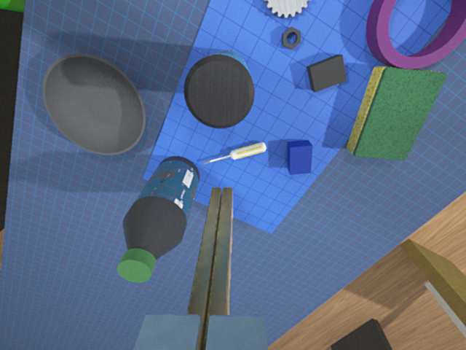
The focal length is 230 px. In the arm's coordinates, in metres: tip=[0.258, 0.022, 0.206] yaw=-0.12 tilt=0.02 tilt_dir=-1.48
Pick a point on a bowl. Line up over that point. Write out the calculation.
Bowl: at (94, 104)
Going straight down, the gripper lands at: (231, 112)
Error right in the image ≈ -0.181 m
Error up in the image ≈ 0.013 m
Image right, in the arm's axes = (cos(yaw), sin(yaw)) = (cos(-0.12), sin(-0.12)) = (0.993, -0.120)
Image up, in the arm's axes = (-sin(yaw), cos(yaw)) = (0.120, 0.993)
Move = error right × image right + error up × image up = -0.181 × (0.993, -0.120) + 0.013 × (0.120, 0.993) = (-0.178, 0.035) m
New position = tip + move = (0.258, 0.022) + (-0.178, 0.035) = (0.080, 0.057) m
Length of the move = √((-0.178)² + 0.035²) = 0.181 m
Lined up already (within 0.02 m)? 0.181 ≥ 0.02, so no
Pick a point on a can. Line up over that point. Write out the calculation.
Can: at (219, 90)
Going straight down, the gripper lands at: (231, 112)
Error right in the image ≈ -0.004 m
Error up in the image ≈ 0.050 m
Image right, in the arm's axes = (cos(yaw), sin(yaw)) = (cos(-0.12), sin(-0.12)) = (0.993, -0.120)
Image up, in the arm's axes = (-sin(yaw), cos(yaw)) = (0.120, 0.993)
Move = error right × image right + error up × image up = -0.004 × (0.993, -0.120) + 0.050 × (0.120, 0.993) = (0.002, 0.050) m
New position = tip + move = (0.258, 0.022) + (0.002, 0.050) = (0.260, 0.072) m
Length of the move = √(0.002² + 0.050²) = 0.050 m
Lined up already (within 0.02 m)? 0.050 ≥ 0.02, so no
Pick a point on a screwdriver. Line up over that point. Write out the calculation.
Screwdriver: at (242, 152)
Going straight down, the gripper lands at: (231, 112)
Error right in the image ≈ 0.014 m
Error up in the image ≈ -0.052 m
Image right, in the arm's axes = (cos(yaw), sin(yaw)) = (cos(-0.12), sin(-0.12)) = (0.993, -0.120)
Image up, in the arm's axes = (-sin(yaw), cos(yaw)) = (0.120, 0.993)
Move = error right × image right + error up × image up = 0.014 × (0.993, -0.120) + (-0.052) × (0.120, 0.993) = (0.008, -0.053) m
New position = tip + move = (0.258, 0.022) + (0.008, -0.053) = (0.266, -0.031) m
Length of the move = √(0.008² + (-0.053)²) = 0.054 m
Lined up already (within 0.02 m)? 0.054 ≥ 0.02, so no
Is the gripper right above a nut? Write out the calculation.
Nut: at (297, 38)
Going straight down, the gripper lands at: (231, 112)
Error right in the image ≈ 0.075 m
Error up in the image ≈ 0.084 m
Image right, in the arm's axes = (cos(yaw), sin(yaw)) = (cos(-0.12), sin(-0.12)) = (0.993, -0.120)
Image up, in the arm's axes = (-sin(yaw), cos(yaw)) = (0.120, 0.993)
Move = error right × image right + error up × image up = 0.075 × (0.993, -0.120) + 0.084 × (0.120, 0.993) = (0.085, 0.074) m
New position = tip + move = (0.258, 0.022) + (0.085, 0.074) = (0.343, 0.096) m
Length of the move = √(0.085² + 0.074²) = 0.113 m
Lined up (within 0.02 m)? 0.113 ≥ 0.02, so no
